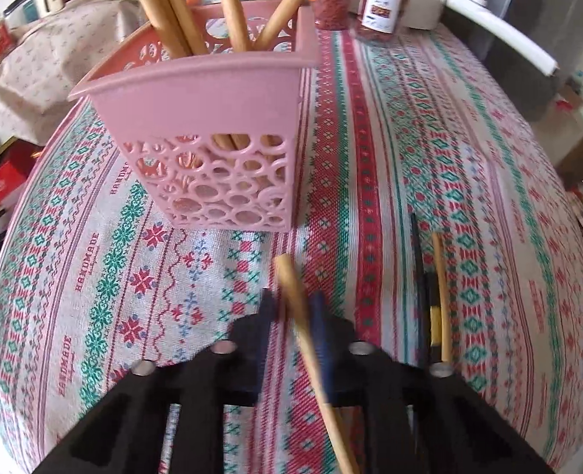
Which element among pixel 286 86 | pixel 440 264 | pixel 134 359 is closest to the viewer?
pixel 286 86

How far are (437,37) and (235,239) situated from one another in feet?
1.617

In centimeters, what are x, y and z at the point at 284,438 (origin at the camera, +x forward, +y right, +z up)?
(9.6, -0.4, -9.5)

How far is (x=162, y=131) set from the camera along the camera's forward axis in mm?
76

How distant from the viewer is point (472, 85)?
242 mm

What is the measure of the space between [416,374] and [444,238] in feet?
0.349

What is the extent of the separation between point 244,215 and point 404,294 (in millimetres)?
94

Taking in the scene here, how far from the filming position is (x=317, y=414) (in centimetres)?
10.3

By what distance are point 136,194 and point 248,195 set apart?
0.097 metres

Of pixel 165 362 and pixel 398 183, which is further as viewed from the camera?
pixel 398 183

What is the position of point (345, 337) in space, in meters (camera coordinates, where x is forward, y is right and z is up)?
(0.082, 0.018, -0.034)

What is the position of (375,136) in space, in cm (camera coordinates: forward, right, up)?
(18.1, 6.4, 7.6)

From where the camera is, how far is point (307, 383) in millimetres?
110

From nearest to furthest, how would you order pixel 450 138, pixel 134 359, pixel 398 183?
pixel 134 359, pixel 398 183, pixel 450 138

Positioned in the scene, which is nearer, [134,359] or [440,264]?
[134,359]

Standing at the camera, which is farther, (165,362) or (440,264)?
(440,264)

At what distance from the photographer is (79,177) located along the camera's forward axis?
0.160 m

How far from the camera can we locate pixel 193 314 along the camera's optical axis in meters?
0.123

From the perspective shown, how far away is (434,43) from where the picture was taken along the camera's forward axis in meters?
0.292

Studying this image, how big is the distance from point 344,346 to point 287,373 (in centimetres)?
4.9

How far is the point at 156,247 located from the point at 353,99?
0.632ft

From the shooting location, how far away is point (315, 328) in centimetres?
9.3

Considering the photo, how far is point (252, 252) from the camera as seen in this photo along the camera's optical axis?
138mm
